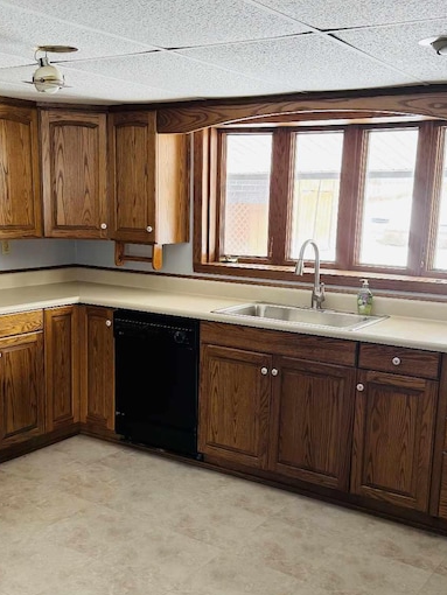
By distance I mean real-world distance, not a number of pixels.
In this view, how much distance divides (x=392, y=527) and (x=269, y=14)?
237 cm

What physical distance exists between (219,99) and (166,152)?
1.62 ft

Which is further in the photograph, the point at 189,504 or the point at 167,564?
the point at 189,504

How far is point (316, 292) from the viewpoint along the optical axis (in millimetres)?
3987

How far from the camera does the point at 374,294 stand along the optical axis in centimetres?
391

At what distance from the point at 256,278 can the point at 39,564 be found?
2.16m

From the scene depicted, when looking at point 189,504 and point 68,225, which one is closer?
point 189,504

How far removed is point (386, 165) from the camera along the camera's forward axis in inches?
154

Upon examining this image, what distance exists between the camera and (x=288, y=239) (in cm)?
428

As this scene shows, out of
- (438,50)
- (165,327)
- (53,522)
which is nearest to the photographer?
(438,50)

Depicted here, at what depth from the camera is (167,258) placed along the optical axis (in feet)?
15.3

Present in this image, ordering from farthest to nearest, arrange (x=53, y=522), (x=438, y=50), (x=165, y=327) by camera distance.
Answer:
(x=165, y=327), (x=53, y=522), (x=438, y=50)

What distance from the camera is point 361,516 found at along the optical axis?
3.41m

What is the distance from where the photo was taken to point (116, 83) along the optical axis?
355cm

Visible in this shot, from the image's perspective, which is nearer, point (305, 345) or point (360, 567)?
point (360, 567)

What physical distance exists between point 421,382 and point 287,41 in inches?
63.8

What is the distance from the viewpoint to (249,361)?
12.2 ft

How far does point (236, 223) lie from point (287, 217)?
0.40 m

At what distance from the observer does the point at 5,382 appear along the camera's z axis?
3.88 m

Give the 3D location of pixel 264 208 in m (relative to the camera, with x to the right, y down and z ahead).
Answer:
(0.25, -0.55, 4.37)

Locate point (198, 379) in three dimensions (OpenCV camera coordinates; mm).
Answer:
(-139, 469, 3909)

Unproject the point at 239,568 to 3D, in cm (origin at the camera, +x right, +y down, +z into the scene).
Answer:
(7, 115, 287)

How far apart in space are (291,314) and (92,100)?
1754mm
